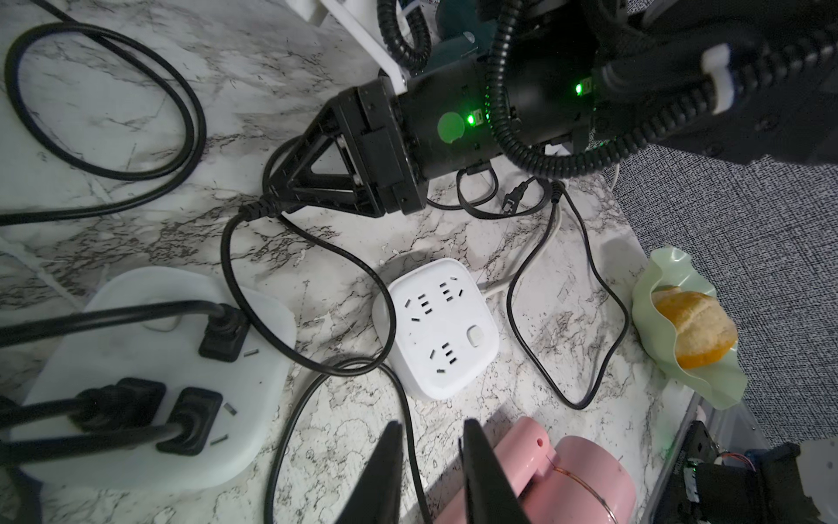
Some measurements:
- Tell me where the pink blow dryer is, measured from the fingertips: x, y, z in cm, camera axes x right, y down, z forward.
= (11.5, 10.7, 12.6)
